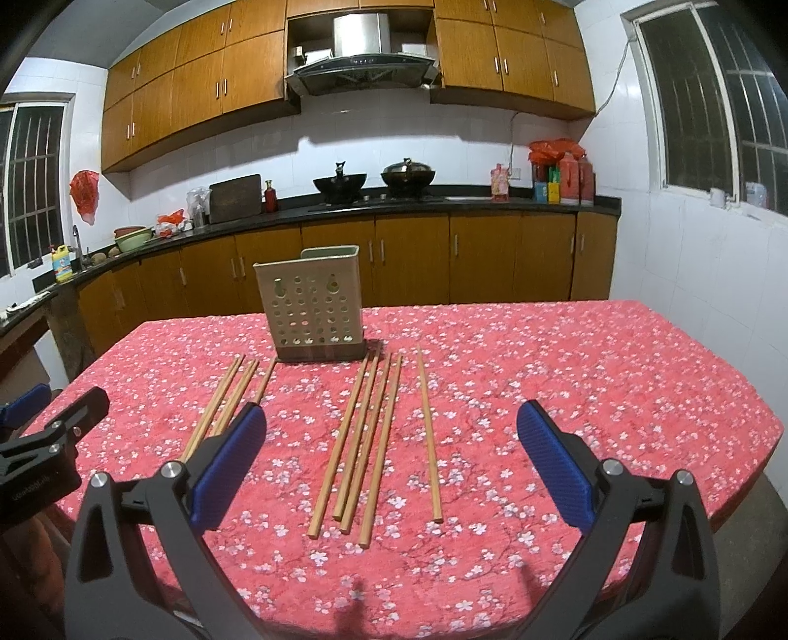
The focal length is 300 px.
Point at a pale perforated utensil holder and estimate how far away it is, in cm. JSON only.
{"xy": [310, 296], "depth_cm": 37.1}
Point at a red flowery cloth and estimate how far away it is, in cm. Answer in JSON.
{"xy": [622, 378], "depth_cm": 31.4}
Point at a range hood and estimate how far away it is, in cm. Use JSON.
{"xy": [362, 61], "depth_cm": 119.6}
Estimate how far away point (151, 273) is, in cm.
144.2
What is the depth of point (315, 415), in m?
0.31
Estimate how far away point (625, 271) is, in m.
1.52
